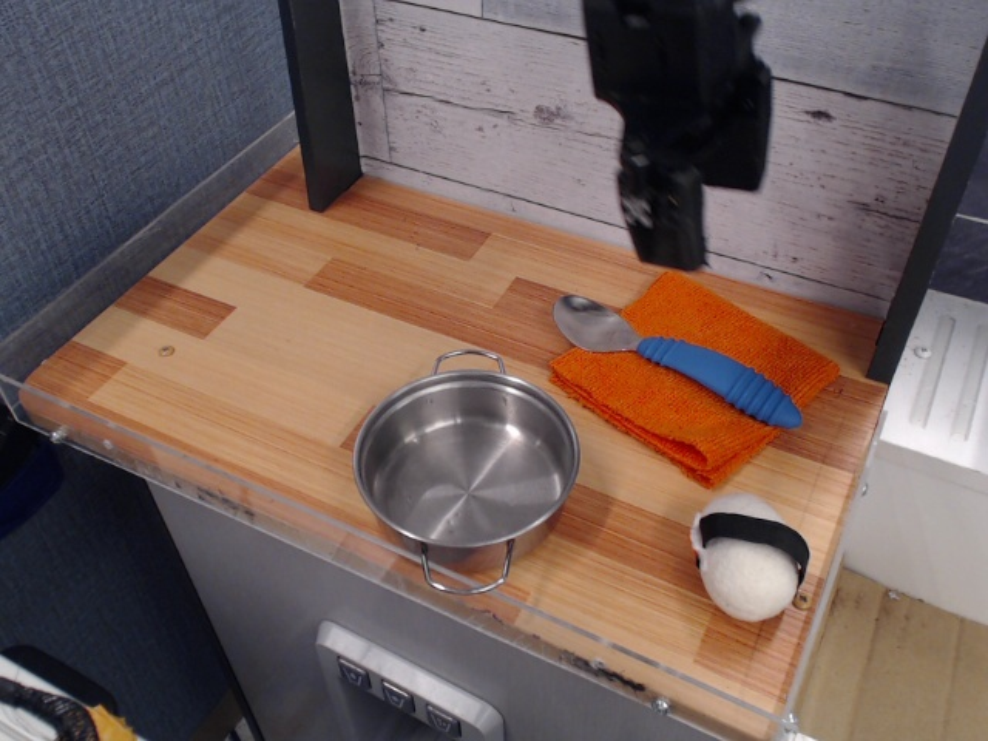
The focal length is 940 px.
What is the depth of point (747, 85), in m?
0.37
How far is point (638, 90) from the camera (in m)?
0.34
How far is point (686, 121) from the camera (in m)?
0.33
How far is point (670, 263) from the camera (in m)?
0.37
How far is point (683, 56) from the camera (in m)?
0.32
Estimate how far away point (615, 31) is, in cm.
33.2
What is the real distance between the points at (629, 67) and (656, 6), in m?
0.03
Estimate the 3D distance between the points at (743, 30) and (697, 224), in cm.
8.5
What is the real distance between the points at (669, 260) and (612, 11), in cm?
9.6
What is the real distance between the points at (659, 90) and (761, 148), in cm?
7.0
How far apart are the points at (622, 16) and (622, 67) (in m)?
0.02
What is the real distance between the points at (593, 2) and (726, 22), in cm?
4.7
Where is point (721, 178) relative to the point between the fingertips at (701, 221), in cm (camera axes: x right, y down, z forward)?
1.2, -2.1, 1.4
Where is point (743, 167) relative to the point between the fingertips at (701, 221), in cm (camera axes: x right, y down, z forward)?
1.8, -2.3, 0.4
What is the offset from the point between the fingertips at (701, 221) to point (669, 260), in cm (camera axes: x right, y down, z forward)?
-1.7, 1.8, -2.1
